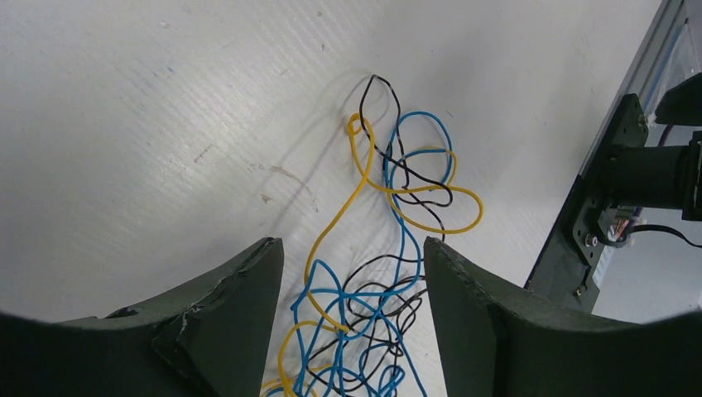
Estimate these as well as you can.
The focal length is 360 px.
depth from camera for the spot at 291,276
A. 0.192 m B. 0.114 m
A

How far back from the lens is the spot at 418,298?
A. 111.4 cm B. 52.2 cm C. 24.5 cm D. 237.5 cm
C

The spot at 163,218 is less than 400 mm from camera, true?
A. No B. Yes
B

